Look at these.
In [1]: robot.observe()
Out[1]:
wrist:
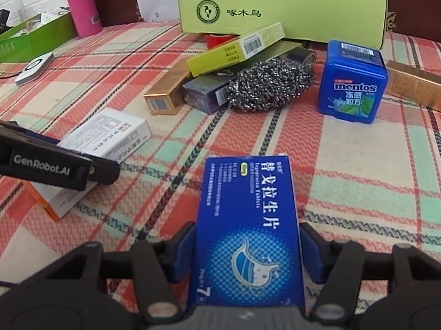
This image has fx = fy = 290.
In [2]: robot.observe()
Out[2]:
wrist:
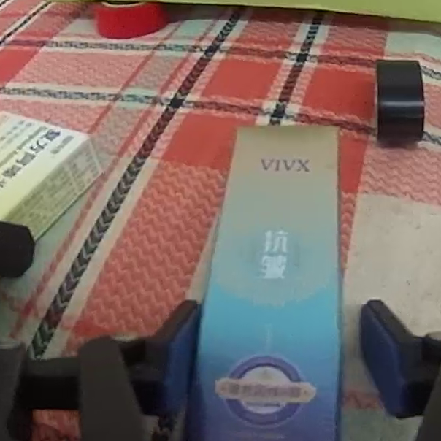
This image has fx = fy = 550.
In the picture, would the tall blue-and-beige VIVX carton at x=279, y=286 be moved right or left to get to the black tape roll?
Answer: Right.
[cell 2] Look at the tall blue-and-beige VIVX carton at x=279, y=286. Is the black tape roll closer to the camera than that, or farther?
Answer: Farther.
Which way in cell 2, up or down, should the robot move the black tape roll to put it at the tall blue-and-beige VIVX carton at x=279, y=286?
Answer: Down.
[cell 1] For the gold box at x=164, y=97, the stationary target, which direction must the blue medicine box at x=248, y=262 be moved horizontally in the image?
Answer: Left.
